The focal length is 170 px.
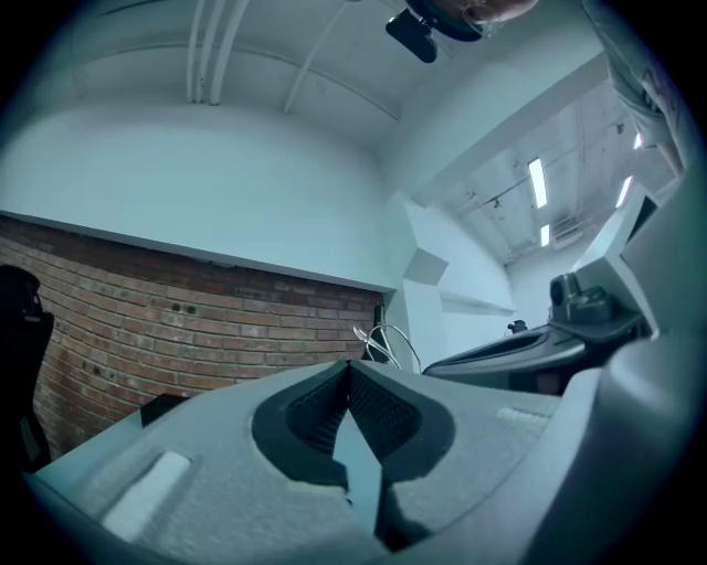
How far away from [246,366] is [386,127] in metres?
2.367

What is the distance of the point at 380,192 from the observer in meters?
1.409

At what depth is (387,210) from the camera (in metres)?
1.227

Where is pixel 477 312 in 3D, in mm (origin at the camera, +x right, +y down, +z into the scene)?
(1909, 484, 2165)

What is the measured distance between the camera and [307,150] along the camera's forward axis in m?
1.081

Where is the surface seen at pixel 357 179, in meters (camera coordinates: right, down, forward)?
(0.044, -0.864, 1.281)

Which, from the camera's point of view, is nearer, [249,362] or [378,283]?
[249,362]

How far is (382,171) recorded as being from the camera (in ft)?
5.114

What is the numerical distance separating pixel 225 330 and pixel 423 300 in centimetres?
112.3

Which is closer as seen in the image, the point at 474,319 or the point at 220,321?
the point at 220,321

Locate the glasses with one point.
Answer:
(383, 343)

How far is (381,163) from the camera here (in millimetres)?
1597

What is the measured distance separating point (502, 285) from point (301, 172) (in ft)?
15.623

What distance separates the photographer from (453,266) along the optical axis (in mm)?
1747

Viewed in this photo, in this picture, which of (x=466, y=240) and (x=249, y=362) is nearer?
(x=249, y=362)

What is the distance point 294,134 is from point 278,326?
1.489 meters

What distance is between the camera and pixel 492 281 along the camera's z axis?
8.857 ft

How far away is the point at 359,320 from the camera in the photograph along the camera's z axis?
98.6cm
